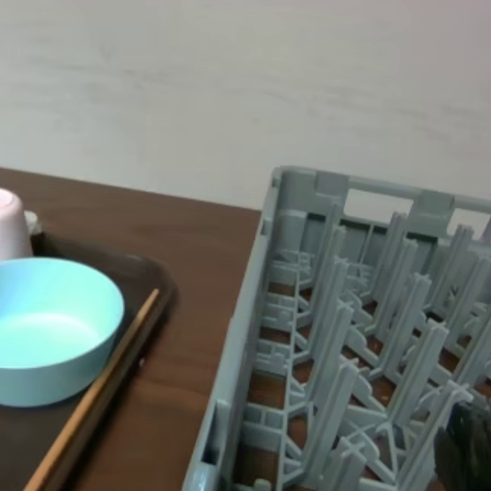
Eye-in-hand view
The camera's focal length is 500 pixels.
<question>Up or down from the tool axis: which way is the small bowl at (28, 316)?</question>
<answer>Down.</answer>
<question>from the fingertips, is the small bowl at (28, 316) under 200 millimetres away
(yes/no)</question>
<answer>No.</answer>
